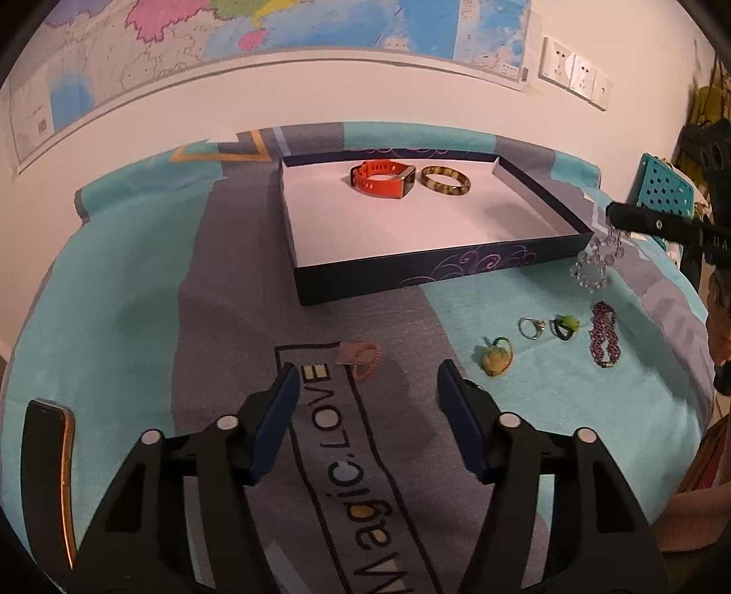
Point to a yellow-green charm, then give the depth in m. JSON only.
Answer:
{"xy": [495, 359], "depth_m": 0.149}

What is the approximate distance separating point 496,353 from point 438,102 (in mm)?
373

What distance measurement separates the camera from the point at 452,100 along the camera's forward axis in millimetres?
338

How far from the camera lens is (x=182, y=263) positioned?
191 millimetres

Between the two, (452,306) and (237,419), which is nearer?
(237,419)

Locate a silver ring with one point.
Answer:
(531, 328)

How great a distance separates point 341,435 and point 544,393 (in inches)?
4.84

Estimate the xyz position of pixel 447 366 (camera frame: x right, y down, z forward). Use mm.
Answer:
(33, 29, 110)

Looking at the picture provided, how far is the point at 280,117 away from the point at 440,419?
38.0 cm

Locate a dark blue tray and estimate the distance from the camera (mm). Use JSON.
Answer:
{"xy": [411, 273], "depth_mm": 183}

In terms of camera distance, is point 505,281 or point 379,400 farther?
point 505,281

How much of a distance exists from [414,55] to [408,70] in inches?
1.02

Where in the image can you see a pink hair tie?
(360, 357)

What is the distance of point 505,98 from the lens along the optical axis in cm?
34.3

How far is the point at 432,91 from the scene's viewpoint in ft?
1.063

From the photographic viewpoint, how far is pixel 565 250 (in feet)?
0.736

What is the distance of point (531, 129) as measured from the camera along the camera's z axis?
390 mm

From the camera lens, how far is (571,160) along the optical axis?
1.428 feet

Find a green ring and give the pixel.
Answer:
(565, 326)

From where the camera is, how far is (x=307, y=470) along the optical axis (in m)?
0.108

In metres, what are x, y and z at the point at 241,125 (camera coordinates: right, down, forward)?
(-0.169, -0.226, 0.297)

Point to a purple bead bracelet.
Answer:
[605, 341]

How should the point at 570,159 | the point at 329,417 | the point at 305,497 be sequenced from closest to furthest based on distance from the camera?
1. the point at 305,497
2. the point at 329,417
3. the point at 570,159
